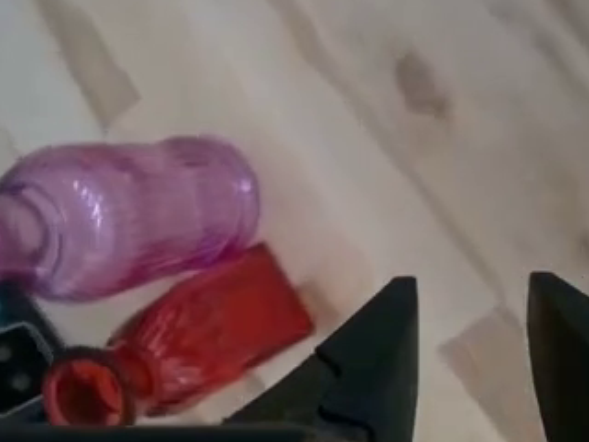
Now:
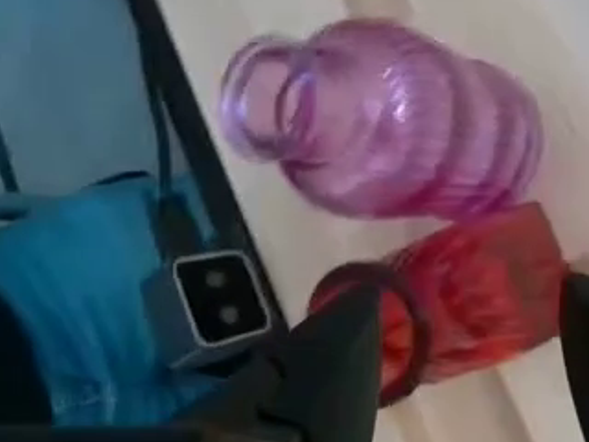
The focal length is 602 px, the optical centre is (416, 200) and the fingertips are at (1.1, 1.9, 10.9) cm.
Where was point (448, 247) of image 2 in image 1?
[181, 300]
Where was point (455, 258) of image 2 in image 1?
[188, 308]
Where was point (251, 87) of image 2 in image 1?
out of view
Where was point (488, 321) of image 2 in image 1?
[217, 355]
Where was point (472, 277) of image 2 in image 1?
[204, 320]
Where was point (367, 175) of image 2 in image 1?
[81, 269]
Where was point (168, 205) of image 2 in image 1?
out of view
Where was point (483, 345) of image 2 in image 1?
[210, 377]
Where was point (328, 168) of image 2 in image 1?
[48, 273]
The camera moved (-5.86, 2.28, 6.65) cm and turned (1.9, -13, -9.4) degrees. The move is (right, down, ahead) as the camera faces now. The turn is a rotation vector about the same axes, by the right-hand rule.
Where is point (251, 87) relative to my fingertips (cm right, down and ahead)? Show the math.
Match in image 1: out of view, so can't triangulate
Estimated depth ≈ 14.6 cm
Right of the camera = (x - centre x) * depth / focal length = (251 - 416) * 14.6 / 602 = -4.0 cm
Down from the camera = (y - centre y) * depth / focal length = (87 - 200) * 14.6 / 602 = -2.7 cm
Offset = (right, down, depth) - fingertips = (-4.0, -2.7, 14.6) - (1.1, 1.9, 10.9) = (-5.1, -4.6, 3.7) cm
Between the fingers? no
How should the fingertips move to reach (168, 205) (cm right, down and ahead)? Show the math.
Match in image 1: out of view, so can't triangulate
Estimated depth ≈ 30.0 cm
Right of the camera ≈ -12.5 cm
Down from the camera ≈ 0.3 cm
Offset = (right, down, depth) - fingertips = (-12.5, 0.3, 30.0) - (1.1, 1.9, 10.9) = (-13.6, -1.6, 19.1) cm
Between the fingers? no
